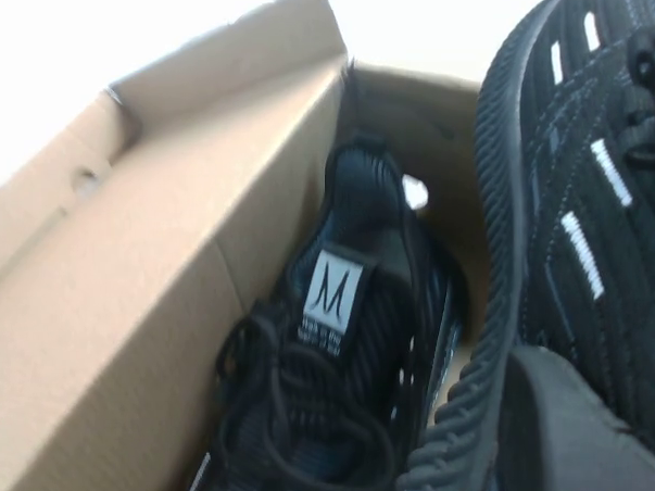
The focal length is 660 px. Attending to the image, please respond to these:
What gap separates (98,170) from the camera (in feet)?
1.36

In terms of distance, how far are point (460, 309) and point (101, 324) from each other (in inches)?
6.34

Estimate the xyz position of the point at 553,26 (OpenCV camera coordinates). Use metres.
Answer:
(0.078, -0.075, 0.232)

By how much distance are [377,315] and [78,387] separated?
11.3cm

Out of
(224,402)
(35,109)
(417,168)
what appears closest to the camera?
(224,402)

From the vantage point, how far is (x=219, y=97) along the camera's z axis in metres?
0.40

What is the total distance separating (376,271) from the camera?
0.26 m

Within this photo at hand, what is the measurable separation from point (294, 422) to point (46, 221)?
22.5 centimetres

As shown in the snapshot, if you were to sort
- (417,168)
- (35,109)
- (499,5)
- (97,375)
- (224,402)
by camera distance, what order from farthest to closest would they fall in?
(499,5), (35,109), (417,168), (224,402), (97,375)

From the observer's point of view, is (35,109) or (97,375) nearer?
(97,375)

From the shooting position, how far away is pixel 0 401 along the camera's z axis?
9.59 inches

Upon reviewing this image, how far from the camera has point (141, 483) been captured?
259mm

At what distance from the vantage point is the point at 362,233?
31.1cm

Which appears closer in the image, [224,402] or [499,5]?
[224,402]

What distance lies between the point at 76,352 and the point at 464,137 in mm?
208

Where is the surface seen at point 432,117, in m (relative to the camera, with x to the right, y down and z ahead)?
(0.053, -0.065, 0.337)

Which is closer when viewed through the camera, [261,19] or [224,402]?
[224,402]

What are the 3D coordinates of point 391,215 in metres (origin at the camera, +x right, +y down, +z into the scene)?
(0.030, -0.014, 0.312)

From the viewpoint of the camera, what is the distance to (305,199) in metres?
0.33

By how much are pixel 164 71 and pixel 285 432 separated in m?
0.26

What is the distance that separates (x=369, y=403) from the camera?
10.00 inches

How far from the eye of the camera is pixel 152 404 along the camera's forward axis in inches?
9.93

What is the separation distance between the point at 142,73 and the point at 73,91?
0.202 feet
